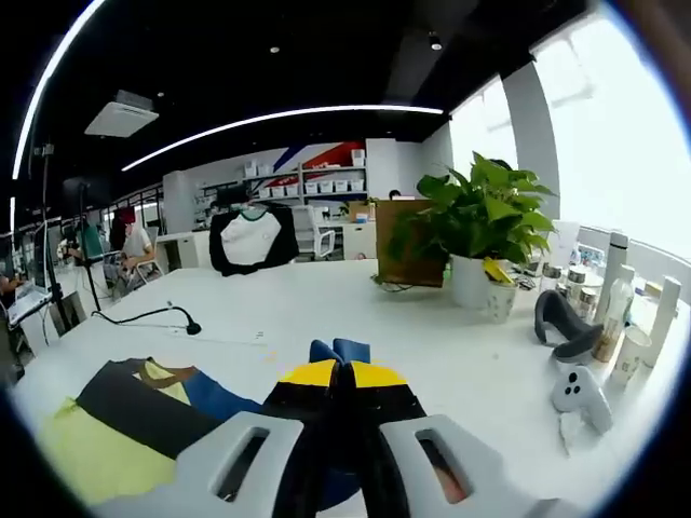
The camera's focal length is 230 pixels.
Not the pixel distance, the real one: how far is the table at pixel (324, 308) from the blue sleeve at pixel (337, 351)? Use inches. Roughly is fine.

17 in.

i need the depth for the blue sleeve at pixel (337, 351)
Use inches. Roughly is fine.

5 in.

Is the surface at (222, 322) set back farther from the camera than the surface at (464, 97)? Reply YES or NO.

NO.

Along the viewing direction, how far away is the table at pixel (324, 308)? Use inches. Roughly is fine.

22 in.

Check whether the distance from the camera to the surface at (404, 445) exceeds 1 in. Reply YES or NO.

YES.

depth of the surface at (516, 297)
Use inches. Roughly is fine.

19 in.

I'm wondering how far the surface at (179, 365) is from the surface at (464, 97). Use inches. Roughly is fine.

161 in.

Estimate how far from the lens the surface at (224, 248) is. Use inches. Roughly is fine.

40 in.

